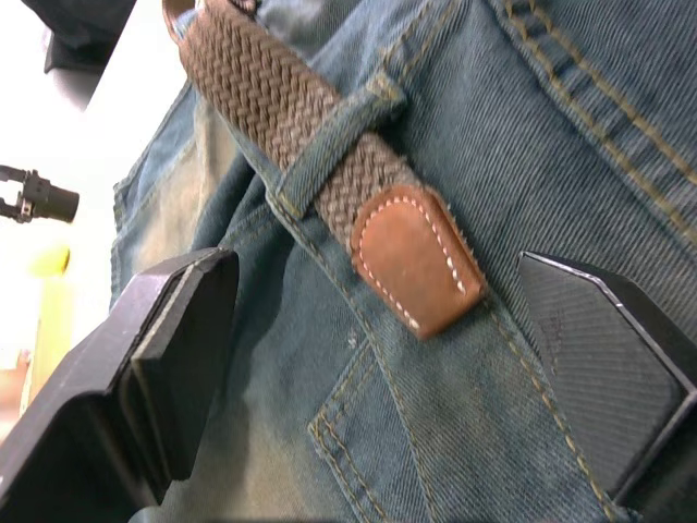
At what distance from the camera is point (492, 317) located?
0.11 metres

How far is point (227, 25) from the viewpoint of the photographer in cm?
16.9

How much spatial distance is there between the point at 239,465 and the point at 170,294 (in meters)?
0.15

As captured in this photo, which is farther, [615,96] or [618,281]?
[615,96]

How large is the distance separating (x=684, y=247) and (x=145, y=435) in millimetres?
107

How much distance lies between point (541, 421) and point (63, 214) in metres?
0.74

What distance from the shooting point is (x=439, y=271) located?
0.11 metres

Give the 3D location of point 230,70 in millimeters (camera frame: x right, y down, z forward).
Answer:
(-46, -75, 168)

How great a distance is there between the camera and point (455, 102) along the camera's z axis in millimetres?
128

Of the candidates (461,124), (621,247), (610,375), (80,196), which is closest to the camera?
(610,375)

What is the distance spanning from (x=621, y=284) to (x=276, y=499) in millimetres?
159

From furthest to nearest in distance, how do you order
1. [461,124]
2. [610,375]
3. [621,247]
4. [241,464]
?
1. [241,464]
2. [461,124]
3. [621,247]
4. [610,375]

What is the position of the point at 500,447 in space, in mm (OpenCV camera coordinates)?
(38, 46, 103)

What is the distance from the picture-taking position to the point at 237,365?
0.20 meters

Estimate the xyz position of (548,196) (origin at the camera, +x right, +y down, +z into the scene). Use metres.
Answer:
(0.051, -0.016, 0.108)

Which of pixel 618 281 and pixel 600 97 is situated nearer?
pixel 618 281

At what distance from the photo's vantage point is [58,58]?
81.8cm

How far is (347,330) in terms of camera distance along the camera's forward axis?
0.506 ft

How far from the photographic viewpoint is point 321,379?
16.2cm

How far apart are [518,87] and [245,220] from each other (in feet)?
0.45

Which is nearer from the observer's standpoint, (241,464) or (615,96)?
(615,96)

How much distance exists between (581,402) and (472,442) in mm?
38

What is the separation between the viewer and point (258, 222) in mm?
204
